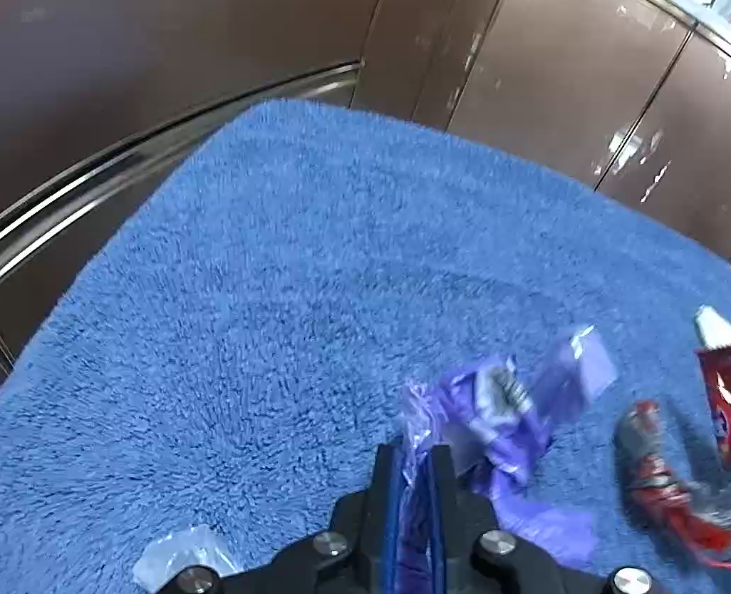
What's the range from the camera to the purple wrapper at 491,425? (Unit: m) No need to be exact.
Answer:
Approximately 0.13 metres
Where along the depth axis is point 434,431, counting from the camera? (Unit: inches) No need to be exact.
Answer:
Approximately 6 inches
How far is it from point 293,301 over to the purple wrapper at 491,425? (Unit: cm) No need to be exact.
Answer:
Approximately 10 centimetres
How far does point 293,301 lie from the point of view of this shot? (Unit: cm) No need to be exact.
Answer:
Approximately 19 centimetres
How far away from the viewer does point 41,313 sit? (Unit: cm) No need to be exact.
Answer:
Approximately 31 centimetres
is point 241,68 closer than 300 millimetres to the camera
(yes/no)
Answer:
No
